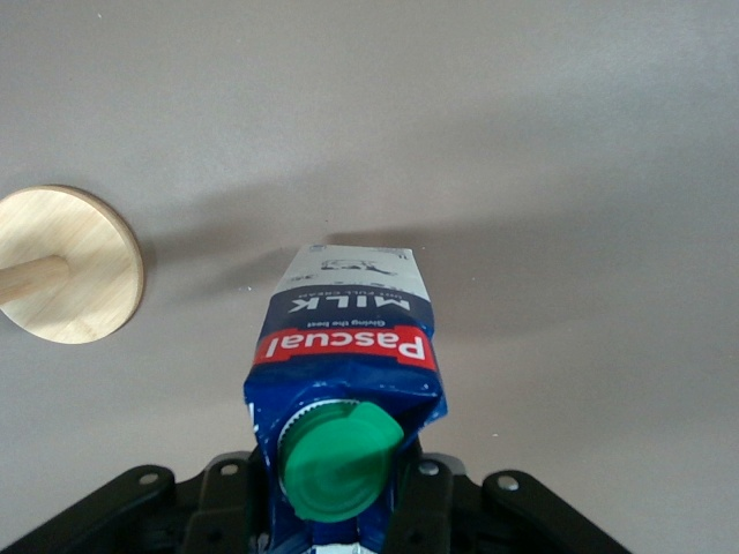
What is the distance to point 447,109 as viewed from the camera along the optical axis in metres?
0.31

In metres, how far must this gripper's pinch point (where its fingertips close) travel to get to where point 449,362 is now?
0.21

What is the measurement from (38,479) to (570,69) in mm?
559

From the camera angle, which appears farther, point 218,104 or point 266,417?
point 218,104

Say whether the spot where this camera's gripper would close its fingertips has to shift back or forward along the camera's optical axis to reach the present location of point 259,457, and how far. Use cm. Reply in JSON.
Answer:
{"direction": "back", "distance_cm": 3.7}

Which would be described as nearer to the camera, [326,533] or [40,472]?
[326,533]

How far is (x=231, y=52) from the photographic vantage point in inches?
12.13

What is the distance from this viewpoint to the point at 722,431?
14.71 inches

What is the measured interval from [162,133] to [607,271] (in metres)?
0.35

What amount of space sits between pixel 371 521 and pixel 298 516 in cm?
2.2

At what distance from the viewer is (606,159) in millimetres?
320

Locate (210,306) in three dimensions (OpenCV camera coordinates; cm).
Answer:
(-13.0, 2.0, 35.8)

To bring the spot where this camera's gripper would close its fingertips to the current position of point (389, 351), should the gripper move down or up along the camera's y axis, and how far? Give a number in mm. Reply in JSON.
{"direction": "up", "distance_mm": 41}

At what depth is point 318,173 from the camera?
328 millimetres

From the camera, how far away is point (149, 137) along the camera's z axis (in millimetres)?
324

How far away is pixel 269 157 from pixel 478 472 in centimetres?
31.5

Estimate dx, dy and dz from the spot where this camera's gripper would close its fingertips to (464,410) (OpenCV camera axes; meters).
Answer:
(0.087, 0.046, 0.211)

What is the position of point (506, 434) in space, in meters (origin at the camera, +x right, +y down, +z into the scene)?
(0.114, 0.130, 0.381)

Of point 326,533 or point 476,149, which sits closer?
point 326,533

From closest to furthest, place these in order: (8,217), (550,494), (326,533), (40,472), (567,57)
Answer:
(550,494) < (326,533) < (567,57) < (8,217) < (40,472)

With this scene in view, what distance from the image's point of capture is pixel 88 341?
35.7 cm

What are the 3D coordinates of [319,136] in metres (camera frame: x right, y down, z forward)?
(-0.039, -0.104, 0.321)

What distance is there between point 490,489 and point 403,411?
1.22 inches

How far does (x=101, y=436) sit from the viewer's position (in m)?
0.39

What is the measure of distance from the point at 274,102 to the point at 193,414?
26.6 centimetres

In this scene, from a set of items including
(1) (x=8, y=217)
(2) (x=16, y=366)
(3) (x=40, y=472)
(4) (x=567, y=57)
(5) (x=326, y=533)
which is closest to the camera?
(5) (x=326, y=533)

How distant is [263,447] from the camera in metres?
0.12
